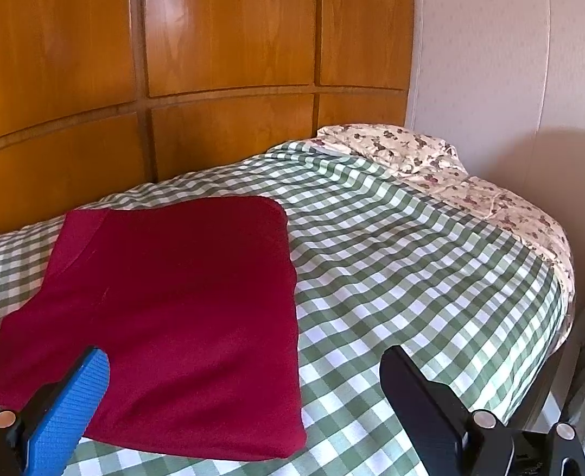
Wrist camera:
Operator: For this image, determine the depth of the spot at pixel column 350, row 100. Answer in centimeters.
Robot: The distance between the lens and the spot at pixel column 350, row 100 is 75.2 centimeters.
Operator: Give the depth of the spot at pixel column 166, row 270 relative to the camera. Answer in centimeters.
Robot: From the viewpoint of this photo, the spot at pixel column 166, row 270 is 24.0 centimeters away.
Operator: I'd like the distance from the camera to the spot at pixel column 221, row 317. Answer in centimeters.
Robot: The camera sees the spot at pixel column 221, row 317 at a depth of 20.5 centimeters.
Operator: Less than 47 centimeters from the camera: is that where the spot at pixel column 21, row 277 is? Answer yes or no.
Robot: Yes
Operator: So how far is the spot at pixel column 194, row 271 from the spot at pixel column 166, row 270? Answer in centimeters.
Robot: The distance separating the spot at pixel column 194, row 271 and the spot at pixel column 166, row 270 is roughly 2.1 centimeters.
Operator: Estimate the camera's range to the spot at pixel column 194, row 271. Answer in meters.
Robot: The spot at pixel column 194, row 271 is at a depth of 0.242 meters.
